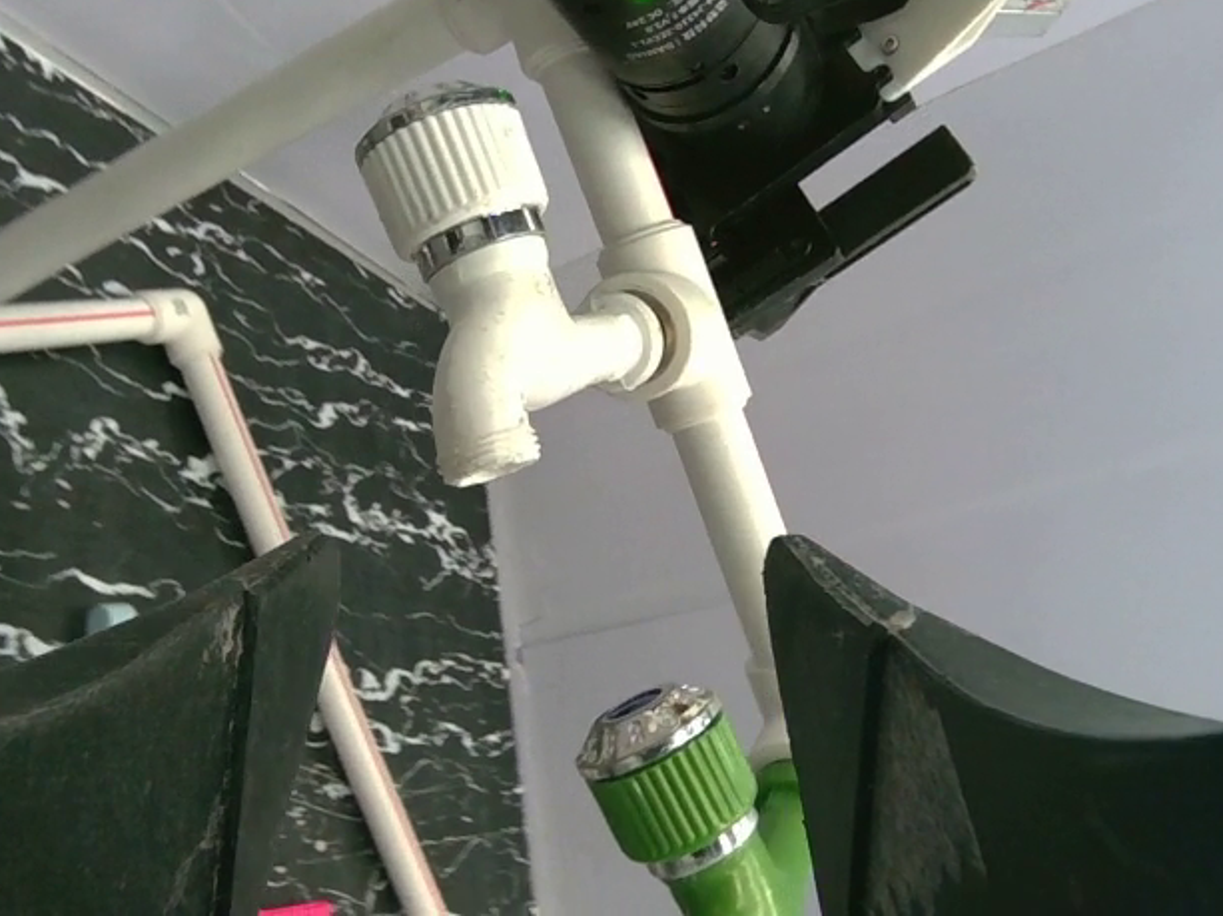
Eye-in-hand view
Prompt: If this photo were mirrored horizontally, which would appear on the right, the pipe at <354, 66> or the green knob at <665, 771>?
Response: The pipe

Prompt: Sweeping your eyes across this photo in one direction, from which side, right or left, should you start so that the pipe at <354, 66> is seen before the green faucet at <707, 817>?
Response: Left

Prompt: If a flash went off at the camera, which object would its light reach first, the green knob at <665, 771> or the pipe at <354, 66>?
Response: The green knob

